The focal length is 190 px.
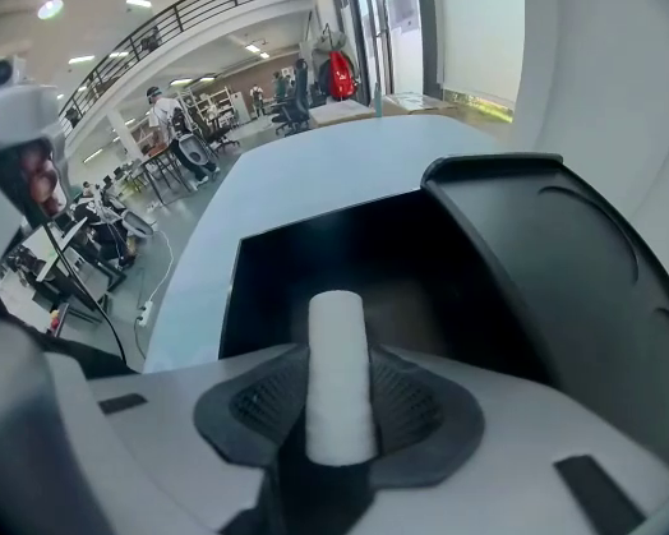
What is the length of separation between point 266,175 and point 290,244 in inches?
10.32

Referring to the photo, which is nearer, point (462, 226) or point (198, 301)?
point (462, 226)

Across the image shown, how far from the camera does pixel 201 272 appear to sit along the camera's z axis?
20.4 centimetres

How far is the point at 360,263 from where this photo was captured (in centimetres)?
16.3

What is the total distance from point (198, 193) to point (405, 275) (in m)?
3.339

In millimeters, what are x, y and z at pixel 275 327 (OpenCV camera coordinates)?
(-46, 47, 145)

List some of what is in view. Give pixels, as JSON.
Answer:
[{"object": "cylinder", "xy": [338, 374]}, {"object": "lid", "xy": [559, 267]}]

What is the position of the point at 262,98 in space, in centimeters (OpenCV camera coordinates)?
(-175.1, -394.8, 346.6)

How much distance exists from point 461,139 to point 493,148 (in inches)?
2.70

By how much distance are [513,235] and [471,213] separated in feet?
0.078

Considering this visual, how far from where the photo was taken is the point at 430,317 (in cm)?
13.6

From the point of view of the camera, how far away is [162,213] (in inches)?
94.06

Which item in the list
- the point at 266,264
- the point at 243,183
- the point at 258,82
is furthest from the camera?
the point at 258,82

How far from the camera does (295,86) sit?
2111 mm

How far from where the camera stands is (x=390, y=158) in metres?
0.283

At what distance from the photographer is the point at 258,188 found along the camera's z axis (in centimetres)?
30.1

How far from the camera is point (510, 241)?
0.231 ft

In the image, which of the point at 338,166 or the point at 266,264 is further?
the point at 338,166
